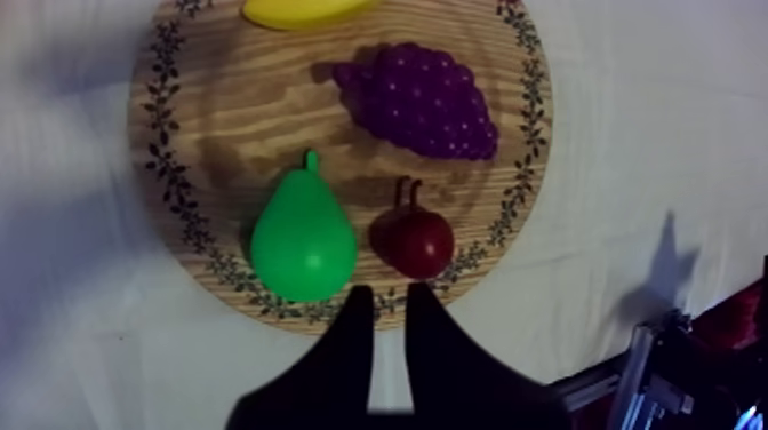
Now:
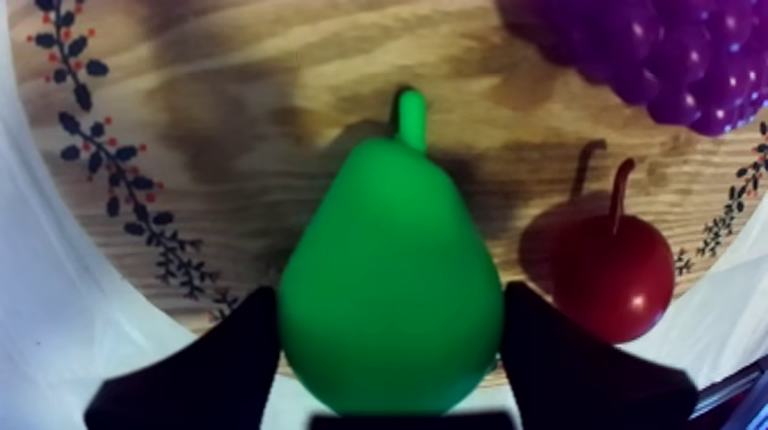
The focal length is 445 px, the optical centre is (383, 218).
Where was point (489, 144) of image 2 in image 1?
[348, 177]
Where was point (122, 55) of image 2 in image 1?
[187, 122]
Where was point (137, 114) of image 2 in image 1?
[189, 151]
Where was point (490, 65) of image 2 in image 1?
[347, 139]
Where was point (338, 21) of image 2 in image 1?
[283, 119]
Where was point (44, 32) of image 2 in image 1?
[149, 103]
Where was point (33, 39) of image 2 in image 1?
[143, 105]
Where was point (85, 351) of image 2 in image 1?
[113, 300]
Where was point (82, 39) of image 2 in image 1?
[169, 111]
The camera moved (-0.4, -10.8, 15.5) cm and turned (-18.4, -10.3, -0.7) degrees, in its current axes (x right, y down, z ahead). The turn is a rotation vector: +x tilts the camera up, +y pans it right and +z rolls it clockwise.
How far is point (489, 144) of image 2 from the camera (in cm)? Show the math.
Same point in image 1: (348, 177)
Lens distortion: small
Corrected for the turn = (348, 177) rotated by (18.4, 10.3, 0.7) degrees = (431, 22)
Disparity in y = 22 − 144 = -122 px
Pixels from centre = 22 − 218 = -196 px
Depth = (focal length × move down − pixels from centre × move ahead) ÷ disparity = (445 × (-10.8) − (-196) × 15.5) ÷ (-122) = (-4806 − (-3038)) ÷ (-122) = -1768 ÷ (-122) = 14.5 cm
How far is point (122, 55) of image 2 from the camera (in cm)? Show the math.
Same point in image 1: (187, 122)
Lens distortion: too large to triangulate
Estimated depth ≈ 11.7 cm
